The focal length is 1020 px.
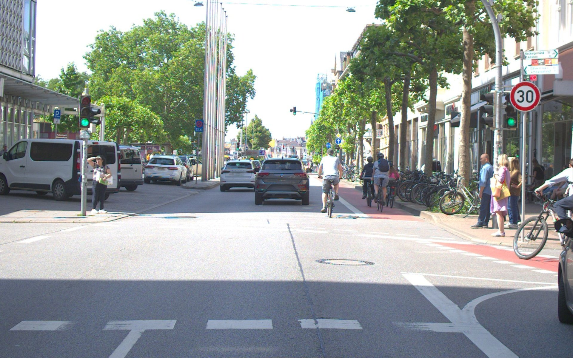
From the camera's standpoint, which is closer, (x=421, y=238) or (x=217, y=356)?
(x=217, y=356)

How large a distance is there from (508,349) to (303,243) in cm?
914

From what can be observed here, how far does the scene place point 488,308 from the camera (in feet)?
36.2

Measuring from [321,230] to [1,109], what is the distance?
3177 cm

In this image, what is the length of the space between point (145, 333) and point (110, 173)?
1842 cm

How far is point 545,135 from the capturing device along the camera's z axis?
3996cm

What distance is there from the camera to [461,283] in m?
13.1

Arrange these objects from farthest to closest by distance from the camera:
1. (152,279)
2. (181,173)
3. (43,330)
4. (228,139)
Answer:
(228,139) > (181,173) > (152,279) > (43,330)

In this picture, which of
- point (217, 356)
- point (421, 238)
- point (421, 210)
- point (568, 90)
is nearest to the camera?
point (217, 356)

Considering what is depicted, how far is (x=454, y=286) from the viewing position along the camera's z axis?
12.7 meters

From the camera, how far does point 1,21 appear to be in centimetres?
4489

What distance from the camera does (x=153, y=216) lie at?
85.8ft

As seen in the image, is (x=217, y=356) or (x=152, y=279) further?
(x=152, y=279)

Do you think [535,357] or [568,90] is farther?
[568,90]

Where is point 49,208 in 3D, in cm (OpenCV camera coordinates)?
(-644, 89, 2796)

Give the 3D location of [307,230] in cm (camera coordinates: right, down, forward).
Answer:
(48, 112, 2093)

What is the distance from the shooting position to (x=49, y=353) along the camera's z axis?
26.7 ft

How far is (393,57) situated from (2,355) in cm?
3439

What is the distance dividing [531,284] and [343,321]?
441 cm

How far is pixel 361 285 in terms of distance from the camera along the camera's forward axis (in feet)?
40.9

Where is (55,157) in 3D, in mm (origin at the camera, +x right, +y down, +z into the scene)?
(-7347, -553, 32793)

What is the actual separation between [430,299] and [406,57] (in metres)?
30.5

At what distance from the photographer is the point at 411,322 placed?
976 centimetres
